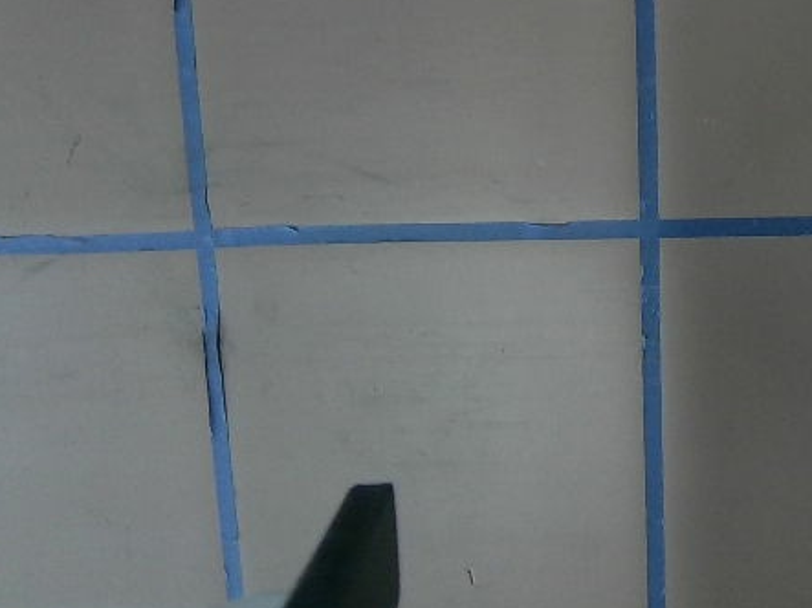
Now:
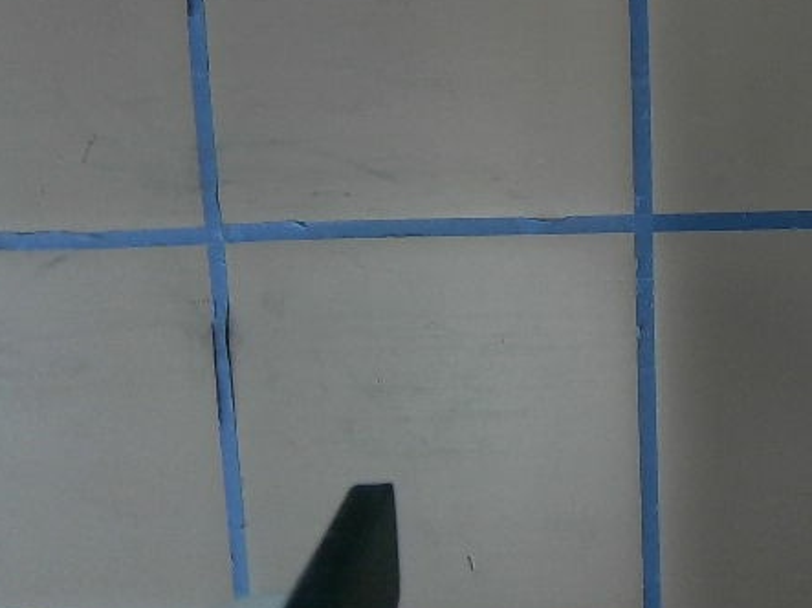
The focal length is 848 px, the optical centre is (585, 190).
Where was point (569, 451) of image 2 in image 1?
[571, 463]
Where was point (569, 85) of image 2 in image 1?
[571, 84]
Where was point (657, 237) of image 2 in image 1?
[663, 243]
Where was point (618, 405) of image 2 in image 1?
[623, 416]
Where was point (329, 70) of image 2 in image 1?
[321, 69]
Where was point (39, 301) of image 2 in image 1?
[24, 307]
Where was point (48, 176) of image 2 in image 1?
[31, 178]
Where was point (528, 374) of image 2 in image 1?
[530, 384]
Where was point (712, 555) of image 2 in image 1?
[719, 570]
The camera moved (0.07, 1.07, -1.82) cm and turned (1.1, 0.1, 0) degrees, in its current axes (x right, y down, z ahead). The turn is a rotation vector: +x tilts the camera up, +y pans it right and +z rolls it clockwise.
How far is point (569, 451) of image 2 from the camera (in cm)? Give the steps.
In image 1: (571, 463)
Lens distortion: small
Without the rotation = (571, 463) rotated by (-1.1, -0.1, 0) degrees = (569, 481)
Disparity in y = 481 - 451 = 30 px
Pixels from centre = 481 - 190 = 291 px
Depth = (focal length * move down - pixels from centre * move ahead) / disparity = (848 * 1.07 - 291 * (-1.82)) / 30 = (907.36 - (-529.62)) / 30 = 1436.98 / 30 = 47.9 cm
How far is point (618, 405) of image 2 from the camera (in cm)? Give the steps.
In image 1: (623, 416)
Lens distortion: small
Without the rotation = (623, 416) rotated by (-1.1, -0.1, 0) degrees = (622, 434)
Disparity in y = 434 - 405 = 29 px
Pixels from centre = 434 - 190 = 244 px
Depth = (focal length * move down - pixels from centre * move ahead) / disparity = (848 * 1.07 - 244 * (-1.82)) / 29 = (907.36 - (-444.08)) / 29 = 1351.44 / 29 = 46.6 cm
